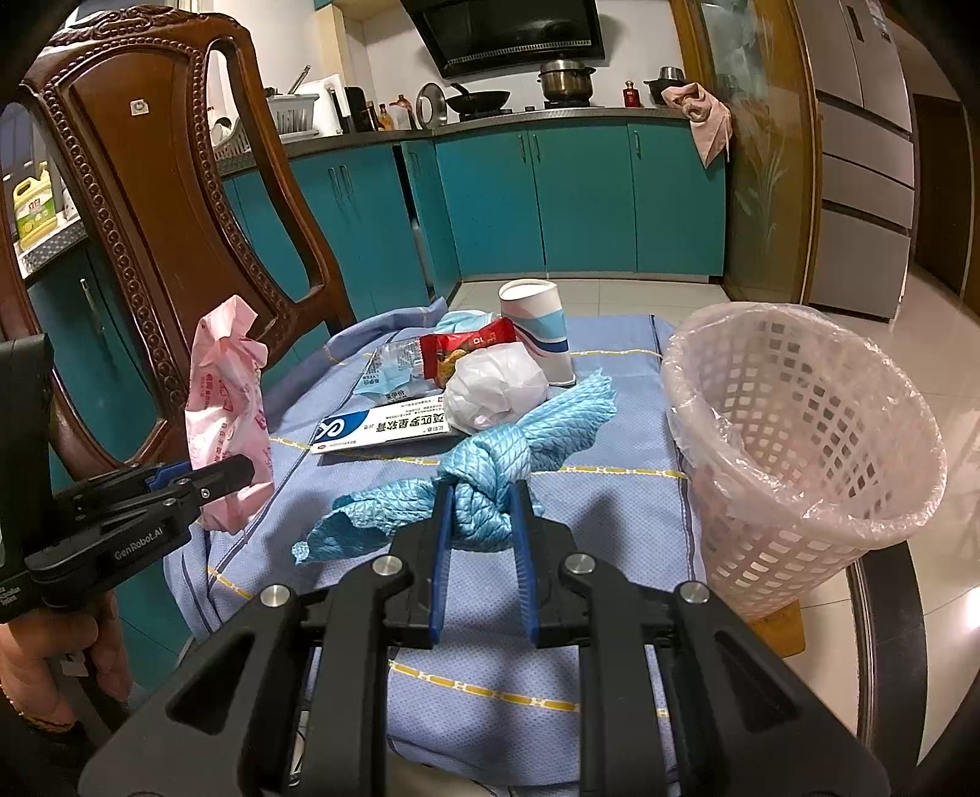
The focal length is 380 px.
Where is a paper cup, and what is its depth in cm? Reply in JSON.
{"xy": [539, 331], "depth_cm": 30.9}
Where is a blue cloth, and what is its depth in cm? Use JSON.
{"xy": [612, 509], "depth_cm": 22.1}
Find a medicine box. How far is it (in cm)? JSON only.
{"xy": [385, 425], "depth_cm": 30.6}
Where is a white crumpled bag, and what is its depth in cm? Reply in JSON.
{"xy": [496, 392], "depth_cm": 26.5}
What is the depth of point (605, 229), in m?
1.465
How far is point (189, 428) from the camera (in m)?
0.170
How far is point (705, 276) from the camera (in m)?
1.443
